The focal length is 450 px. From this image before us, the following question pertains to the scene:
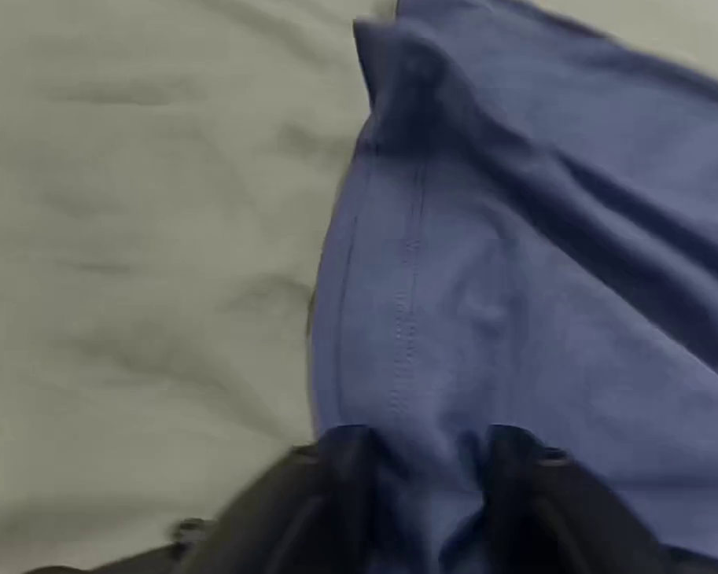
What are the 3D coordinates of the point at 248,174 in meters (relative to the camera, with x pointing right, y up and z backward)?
(-0.040, 0.039, -0.154)

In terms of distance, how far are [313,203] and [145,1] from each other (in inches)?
7.60

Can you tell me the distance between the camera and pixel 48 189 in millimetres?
146

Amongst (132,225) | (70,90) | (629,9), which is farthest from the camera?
(629,9)

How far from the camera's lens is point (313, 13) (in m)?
0.21

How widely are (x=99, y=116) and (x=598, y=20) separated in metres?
0.30

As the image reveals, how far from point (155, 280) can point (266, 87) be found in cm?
9.2

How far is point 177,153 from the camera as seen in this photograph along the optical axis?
155 millimetres

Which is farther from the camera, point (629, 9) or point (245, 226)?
point (629, 9)

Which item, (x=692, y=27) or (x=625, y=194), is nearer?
(x=625, y=194)

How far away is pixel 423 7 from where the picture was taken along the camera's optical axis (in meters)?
0.23

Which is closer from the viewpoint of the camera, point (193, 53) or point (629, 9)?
point (193, 53)

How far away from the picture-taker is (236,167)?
153 millimetres

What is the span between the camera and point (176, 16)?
207 millimetres

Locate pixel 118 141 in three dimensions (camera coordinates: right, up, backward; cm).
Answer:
(-9.8, 5.4, -15.7)

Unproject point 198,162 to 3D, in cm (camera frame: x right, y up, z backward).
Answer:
(-6.0, 4.4, -15.3)

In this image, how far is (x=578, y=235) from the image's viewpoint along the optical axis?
162 millimetres

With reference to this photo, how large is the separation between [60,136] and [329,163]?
0.390 feet

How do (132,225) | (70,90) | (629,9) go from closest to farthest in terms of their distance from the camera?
(132,225), (70,90), (629,9)

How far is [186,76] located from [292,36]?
5.6cm

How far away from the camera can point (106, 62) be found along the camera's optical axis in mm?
186

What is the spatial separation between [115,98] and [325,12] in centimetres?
11.6

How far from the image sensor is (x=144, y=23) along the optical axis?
0.20 metres
